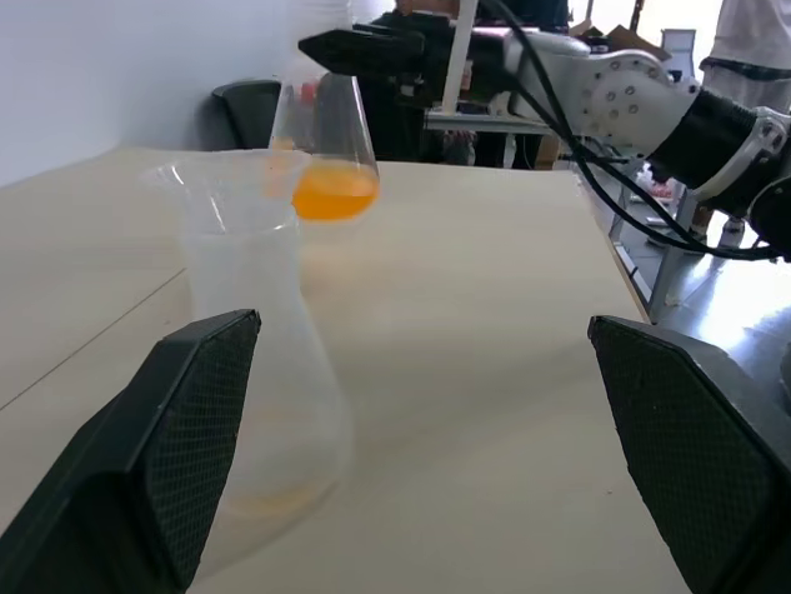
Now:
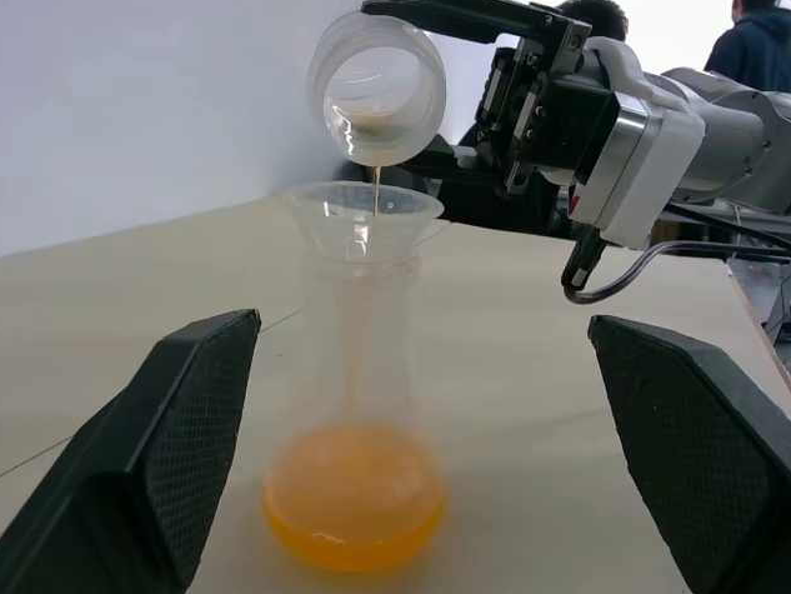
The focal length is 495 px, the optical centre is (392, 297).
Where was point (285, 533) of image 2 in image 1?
hidden
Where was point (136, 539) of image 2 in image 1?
on the gripper
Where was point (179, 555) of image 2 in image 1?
on the gripper
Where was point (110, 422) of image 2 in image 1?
on the gripper
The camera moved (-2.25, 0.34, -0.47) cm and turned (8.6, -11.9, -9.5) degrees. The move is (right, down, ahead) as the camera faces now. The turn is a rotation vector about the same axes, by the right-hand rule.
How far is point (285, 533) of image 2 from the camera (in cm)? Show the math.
In image 1: hidden, so can't triangulate
Depth ≈ 22.6 cm
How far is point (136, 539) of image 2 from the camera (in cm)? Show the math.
In image 1: it moves with the camera, so can't triangulate
Depth ≈ 6.0 cm
